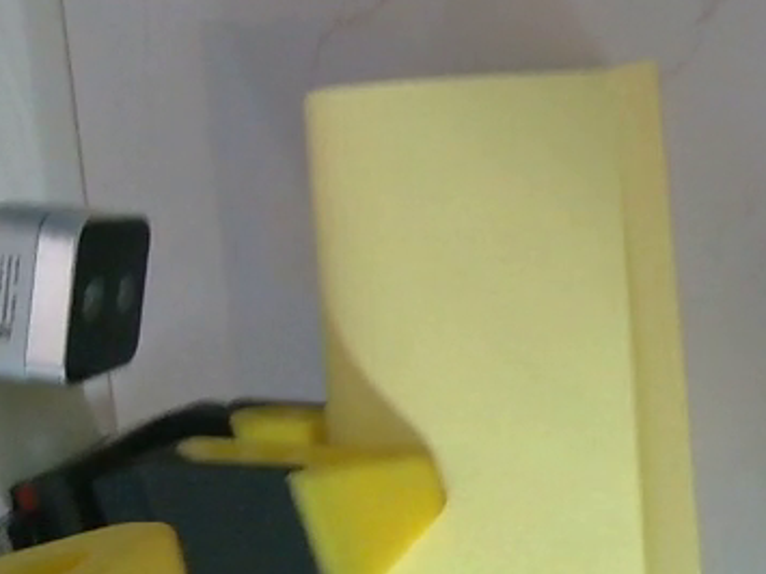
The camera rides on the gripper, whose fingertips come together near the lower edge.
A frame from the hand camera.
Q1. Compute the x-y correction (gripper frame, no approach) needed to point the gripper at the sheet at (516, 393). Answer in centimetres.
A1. The gripper should go 0.1 centimetres left and 4.8 centimetres down.

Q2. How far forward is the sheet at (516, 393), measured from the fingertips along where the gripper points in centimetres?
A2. 10.1 centimetres from the fingertips.

